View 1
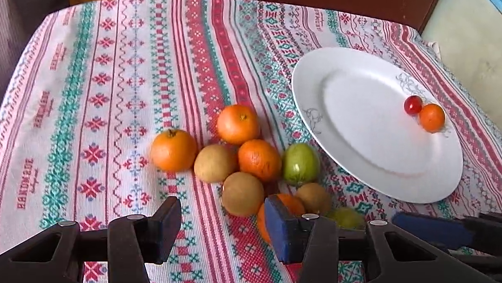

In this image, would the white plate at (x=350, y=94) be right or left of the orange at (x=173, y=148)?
right

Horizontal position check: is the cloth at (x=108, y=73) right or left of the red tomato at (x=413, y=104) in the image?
left

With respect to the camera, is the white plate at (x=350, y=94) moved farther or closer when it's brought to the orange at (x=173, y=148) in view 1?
closer

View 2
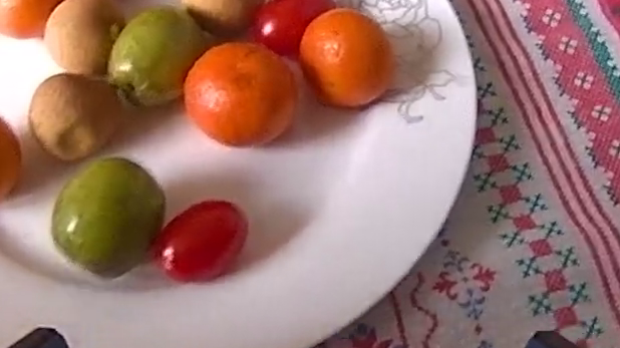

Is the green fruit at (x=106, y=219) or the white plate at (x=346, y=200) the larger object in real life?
the white plate

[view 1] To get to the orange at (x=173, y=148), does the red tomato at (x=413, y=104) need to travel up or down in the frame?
down

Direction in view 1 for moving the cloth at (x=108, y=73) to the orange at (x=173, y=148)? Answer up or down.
down

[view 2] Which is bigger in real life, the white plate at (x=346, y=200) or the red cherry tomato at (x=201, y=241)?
the white plate

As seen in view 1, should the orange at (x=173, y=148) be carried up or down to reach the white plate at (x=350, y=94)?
up

